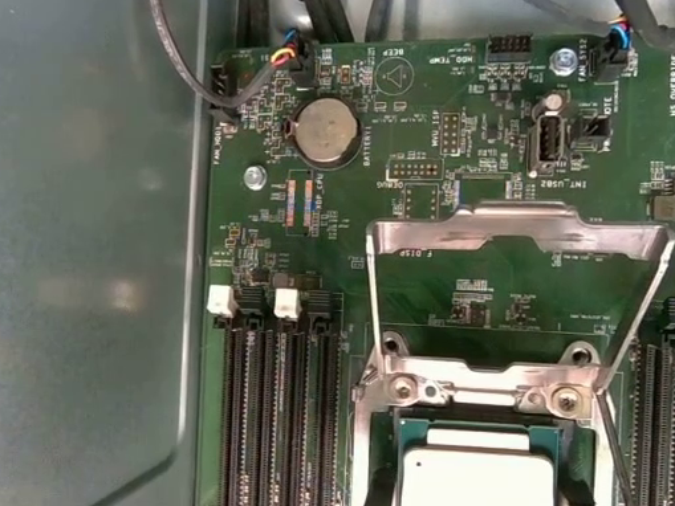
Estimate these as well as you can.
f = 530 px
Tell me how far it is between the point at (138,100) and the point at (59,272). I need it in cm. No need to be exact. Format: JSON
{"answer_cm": 5}
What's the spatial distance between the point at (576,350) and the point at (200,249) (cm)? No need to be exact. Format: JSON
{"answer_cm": 12}
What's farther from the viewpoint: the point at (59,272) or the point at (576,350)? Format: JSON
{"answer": "point at (576,350)"}
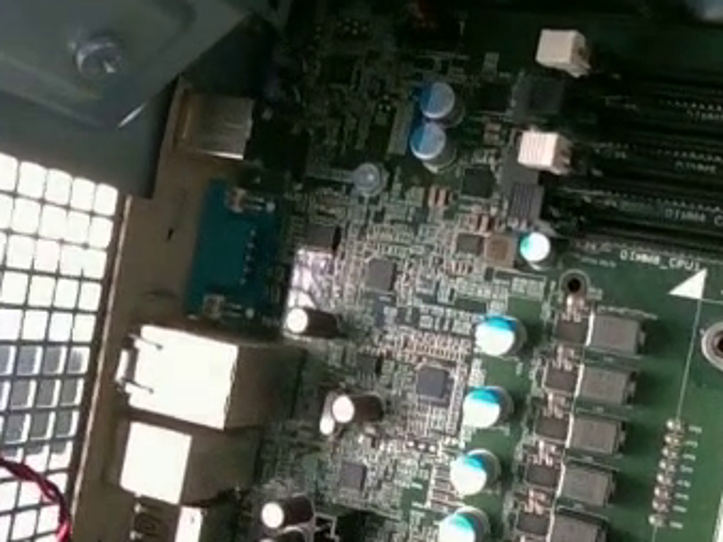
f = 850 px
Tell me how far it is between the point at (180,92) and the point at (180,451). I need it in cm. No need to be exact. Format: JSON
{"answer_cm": 7}
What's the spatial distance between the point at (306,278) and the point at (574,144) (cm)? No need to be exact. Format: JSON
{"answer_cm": 7}
